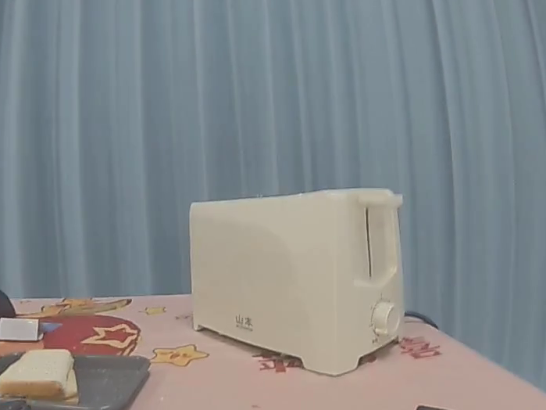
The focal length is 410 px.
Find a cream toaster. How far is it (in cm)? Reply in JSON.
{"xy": [301, 275], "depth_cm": 35.0}
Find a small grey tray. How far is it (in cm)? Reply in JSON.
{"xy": [108, 384], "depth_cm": 32.7}
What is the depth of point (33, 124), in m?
1.198
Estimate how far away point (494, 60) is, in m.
1.156
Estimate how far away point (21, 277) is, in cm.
118.6
